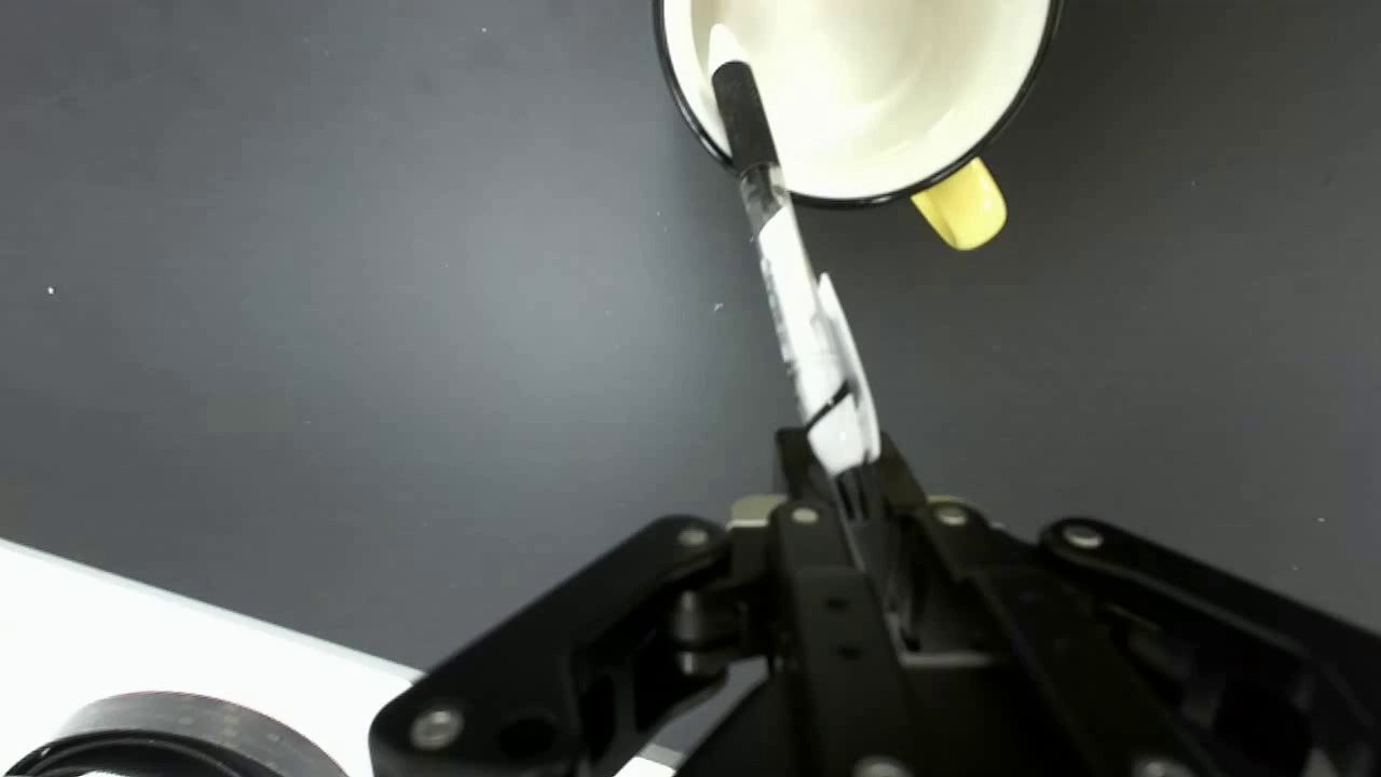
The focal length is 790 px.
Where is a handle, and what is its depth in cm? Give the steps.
Pixel: (961, 203)
Opposite edges: (934, 228), (998, 188)
Apparent size = √((998 - 934)² + (228 - 188)²) = 75 px
Actual size ≈ 2.0 cm
Distance from the camera = focal length · actual size / apparent size = 790 · 2.0 / 75 = 21.1 cm
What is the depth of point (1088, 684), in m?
0.08
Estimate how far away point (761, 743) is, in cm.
8.4
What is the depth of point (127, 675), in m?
0.40
